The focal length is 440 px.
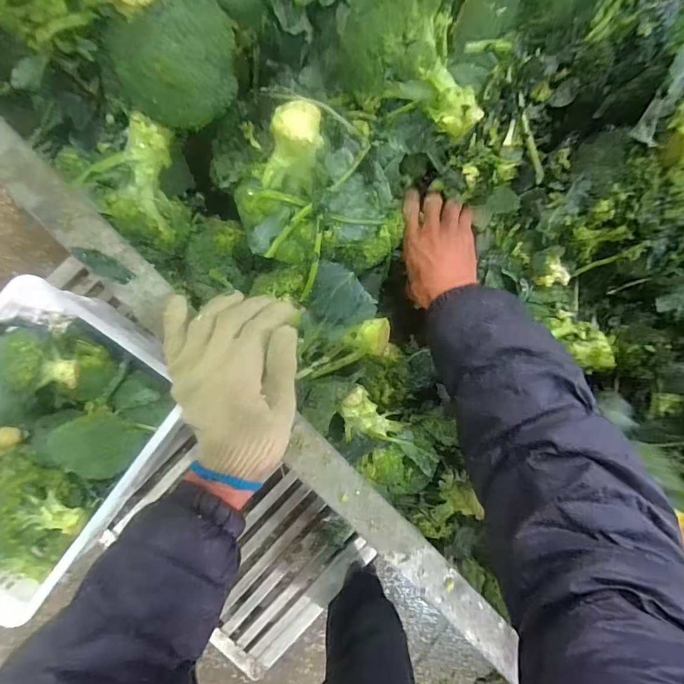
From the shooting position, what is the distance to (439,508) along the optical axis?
1.800 feet

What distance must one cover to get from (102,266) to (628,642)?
42.3 centimetres

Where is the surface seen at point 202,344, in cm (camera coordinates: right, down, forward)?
(-11.1, 0.3, 34.9)

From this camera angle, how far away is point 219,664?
1.14 m

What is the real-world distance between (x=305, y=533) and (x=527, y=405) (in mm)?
860

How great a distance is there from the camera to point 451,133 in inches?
18.41

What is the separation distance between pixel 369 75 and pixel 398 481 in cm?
41.7

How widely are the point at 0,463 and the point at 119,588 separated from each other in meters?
0.69

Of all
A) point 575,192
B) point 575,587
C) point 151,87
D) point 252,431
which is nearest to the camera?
point 575,587

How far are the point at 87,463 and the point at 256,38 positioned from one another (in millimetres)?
700

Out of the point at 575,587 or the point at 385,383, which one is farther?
the point at 385,383

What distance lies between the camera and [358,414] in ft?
1.69

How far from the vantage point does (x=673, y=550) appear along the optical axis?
271 millimetres

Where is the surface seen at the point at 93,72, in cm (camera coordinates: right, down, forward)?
(-24.7, -26.6, 45.2)

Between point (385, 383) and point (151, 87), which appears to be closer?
point (151, 87)

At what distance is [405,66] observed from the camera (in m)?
0.44

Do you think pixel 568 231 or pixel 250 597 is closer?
pixel 568 231

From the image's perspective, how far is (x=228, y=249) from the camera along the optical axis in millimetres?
493

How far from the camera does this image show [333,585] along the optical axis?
1.05 metres

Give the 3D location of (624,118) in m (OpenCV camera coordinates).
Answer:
(0.302, -0.236, 0.501)

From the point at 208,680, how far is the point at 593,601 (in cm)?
126.7

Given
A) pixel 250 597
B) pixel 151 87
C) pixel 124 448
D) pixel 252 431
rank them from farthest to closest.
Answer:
pixel 250 597, pixel 124 448, pixel 151 87, pixel 252 431

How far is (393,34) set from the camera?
408 mm
